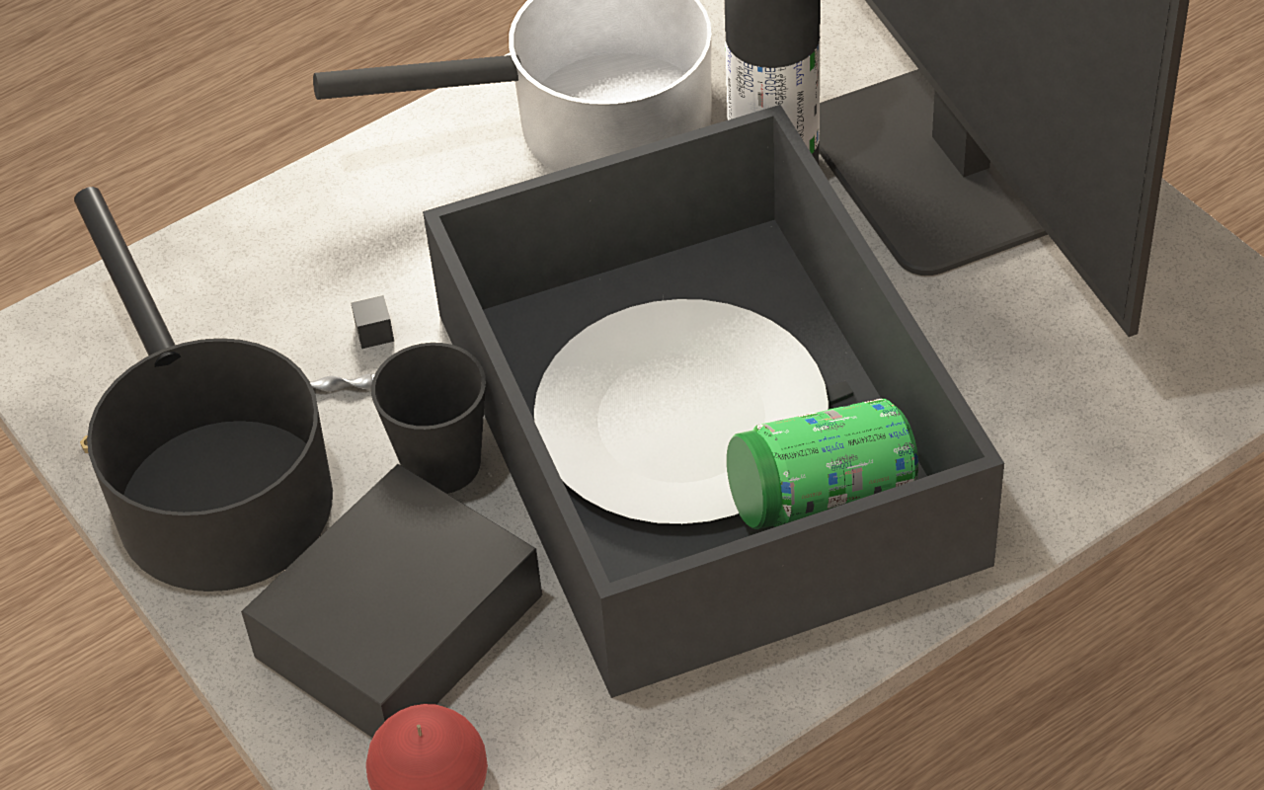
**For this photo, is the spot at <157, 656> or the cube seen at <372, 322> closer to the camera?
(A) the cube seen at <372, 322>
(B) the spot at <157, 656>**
(A) the cube seen at <372, 322>

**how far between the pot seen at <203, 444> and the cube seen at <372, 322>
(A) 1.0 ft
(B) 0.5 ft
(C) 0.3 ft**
(B) 0.5 ft

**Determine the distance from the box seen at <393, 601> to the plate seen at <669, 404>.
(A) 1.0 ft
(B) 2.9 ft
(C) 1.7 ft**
(A) 1.0 ft

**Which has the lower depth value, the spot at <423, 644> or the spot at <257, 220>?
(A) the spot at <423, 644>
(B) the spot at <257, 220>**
(A) the spot at <423, 644>

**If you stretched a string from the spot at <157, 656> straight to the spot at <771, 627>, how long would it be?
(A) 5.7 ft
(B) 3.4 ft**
(B) 3.4 ft

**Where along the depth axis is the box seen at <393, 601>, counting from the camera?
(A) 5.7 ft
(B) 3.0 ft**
(A) 5.7 ft

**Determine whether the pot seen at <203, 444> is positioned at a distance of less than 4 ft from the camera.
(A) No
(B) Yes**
(A) No

